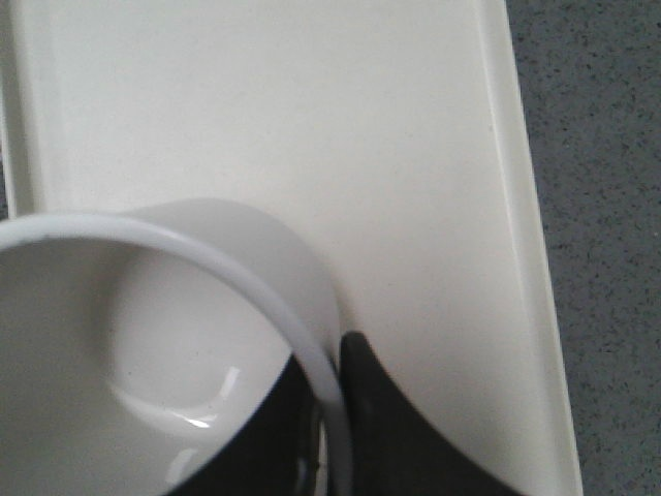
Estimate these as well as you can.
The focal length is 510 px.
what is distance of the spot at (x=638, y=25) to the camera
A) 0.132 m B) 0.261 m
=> B) 0.261 m
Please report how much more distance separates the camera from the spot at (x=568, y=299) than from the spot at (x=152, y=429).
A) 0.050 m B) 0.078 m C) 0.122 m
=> B) 0.078 m
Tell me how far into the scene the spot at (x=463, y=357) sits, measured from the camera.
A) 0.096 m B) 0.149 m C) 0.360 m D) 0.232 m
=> D) 0.232 m
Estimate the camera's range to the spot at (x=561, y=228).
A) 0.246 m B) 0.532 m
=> A) 0.246 m
